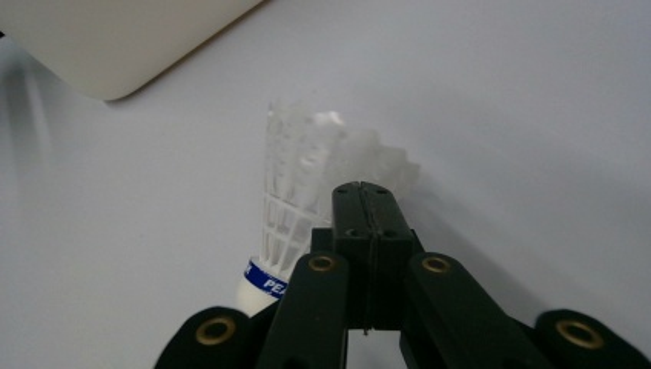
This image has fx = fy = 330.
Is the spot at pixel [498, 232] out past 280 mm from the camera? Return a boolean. False
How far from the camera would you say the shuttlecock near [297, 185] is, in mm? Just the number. 161
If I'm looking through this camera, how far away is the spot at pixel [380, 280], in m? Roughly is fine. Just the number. 0.08
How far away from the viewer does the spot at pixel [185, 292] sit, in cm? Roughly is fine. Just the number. 15
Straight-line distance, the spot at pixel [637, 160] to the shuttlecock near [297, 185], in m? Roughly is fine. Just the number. 0.14
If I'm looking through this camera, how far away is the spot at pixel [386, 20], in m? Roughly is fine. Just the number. 0.21
